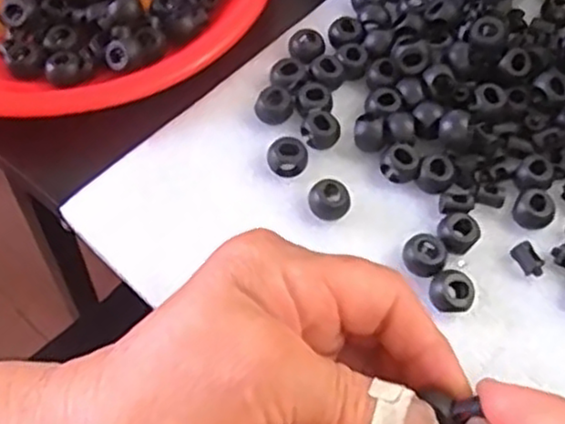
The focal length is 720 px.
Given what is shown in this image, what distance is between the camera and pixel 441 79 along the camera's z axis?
330mm

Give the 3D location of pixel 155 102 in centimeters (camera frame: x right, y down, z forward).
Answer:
(-5.8, -5.0, 32.4)

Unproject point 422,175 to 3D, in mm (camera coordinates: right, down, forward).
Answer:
(62, -16, 316)

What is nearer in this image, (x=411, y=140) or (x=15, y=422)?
(x=15, y=422)

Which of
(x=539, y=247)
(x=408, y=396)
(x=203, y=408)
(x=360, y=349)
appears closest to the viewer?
(x=203, y=408)

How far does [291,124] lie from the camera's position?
33.1 centimetres

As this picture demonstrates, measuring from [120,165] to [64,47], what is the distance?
7.2 cm

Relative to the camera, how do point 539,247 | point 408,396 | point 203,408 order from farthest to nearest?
point 539,247, point 408,396, point 203,408

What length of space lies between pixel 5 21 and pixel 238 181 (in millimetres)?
138

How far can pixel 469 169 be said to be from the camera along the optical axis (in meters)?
0.32

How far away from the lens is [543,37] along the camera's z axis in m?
0.36

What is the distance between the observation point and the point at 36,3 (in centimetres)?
34.6

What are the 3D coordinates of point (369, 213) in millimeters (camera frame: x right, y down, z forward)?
(38, 1, 318)

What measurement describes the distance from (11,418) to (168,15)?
211 mm

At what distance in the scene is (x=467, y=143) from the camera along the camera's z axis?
323mm

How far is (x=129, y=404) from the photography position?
0.20 metres

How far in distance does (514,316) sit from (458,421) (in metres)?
0.09

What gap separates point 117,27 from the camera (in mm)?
329

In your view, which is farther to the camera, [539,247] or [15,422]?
[539,247]

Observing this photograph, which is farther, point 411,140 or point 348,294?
point 411,140

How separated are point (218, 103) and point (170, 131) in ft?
0.09

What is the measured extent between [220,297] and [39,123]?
0.15 meters

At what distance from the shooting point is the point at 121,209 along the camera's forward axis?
12.34 inches
